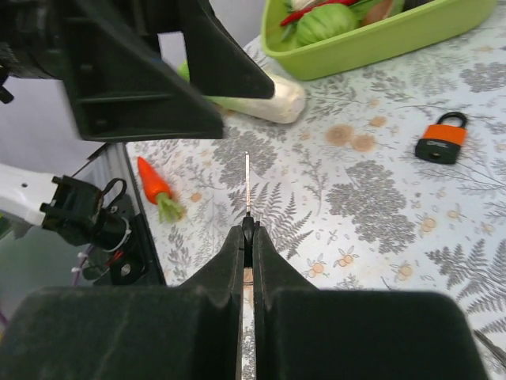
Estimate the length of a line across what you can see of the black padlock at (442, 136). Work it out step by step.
Physical size ≈ 4.1 cm
Endpoints: (427, 130), (462, 144)
Apparent size = √((462 − 427)² + (144 − 130)²) = 38 px
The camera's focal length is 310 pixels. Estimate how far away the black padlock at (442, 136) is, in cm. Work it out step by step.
Depth = focal length × physical size ÷ apparent size = 310 × 4.1 ÷ 38 = 33.4 cm
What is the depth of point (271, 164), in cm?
48.4
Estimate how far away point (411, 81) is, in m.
0.439
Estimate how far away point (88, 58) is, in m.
0.163
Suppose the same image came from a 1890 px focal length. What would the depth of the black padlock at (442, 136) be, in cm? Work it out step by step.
Depth = focal length × physical size ÷ apparent size = 1890 × 4.1 ÷ 38 = 203.9 cm
